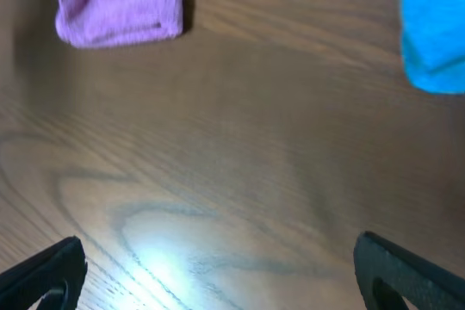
how should u move the fingers to reach the blue cloth @ (446, 34) (side, height, depth)
Answer: Right 177 mm / up 67 mm / forward 160 mm
